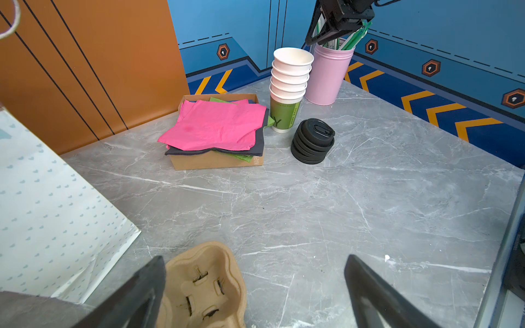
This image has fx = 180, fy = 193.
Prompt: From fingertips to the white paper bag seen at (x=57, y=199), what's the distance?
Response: 24.0 cm.

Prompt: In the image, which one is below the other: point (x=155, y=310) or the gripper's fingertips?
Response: Point (x=155, y=310).

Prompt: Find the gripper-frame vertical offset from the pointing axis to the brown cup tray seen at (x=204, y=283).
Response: Down by 18.4 cm.

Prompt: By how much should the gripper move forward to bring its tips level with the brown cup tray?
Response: 10.5 cm.

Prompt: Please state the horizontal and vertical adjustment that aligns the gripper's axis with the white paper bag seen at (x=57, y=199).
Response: Left by 21.4 cm, down by 3.7 cm.

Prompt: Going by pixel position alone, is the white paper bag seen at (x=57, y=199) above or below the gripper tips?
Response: Above.

